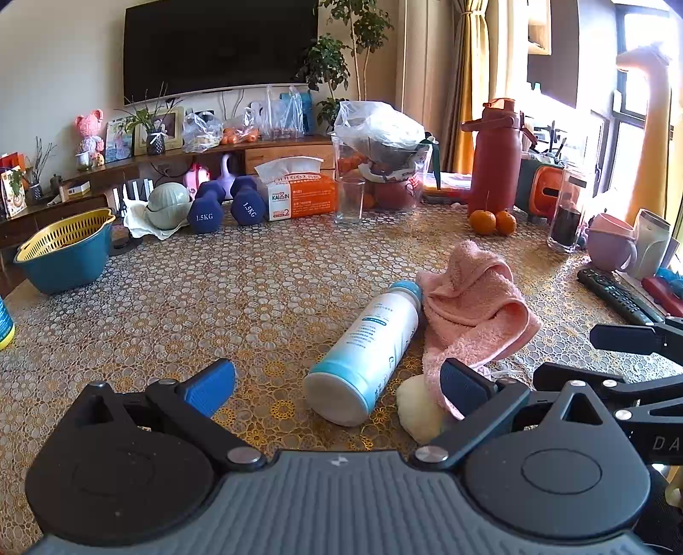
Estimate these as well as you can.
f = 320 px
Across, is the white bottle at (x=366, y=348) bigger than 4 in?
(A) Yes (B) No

(B)

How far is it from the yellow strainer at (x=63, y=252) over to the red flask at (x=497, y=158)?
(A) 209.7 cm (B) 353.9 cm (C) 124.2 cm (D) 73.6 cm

(D)

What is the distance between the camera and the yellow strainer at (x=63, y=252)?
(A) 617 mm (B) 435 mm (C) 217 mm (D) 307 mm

(D)

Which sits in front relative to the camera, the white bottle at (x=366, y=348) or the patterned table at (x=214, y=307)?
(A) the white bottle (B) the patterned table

(A)

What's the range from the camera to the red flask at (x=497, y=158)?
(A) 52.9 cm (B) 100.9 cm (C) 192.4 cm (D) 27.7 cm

(A)

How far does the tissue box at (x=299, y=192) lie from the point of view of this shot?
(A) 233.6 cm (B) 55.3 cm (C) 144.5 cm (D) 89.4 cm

(B)

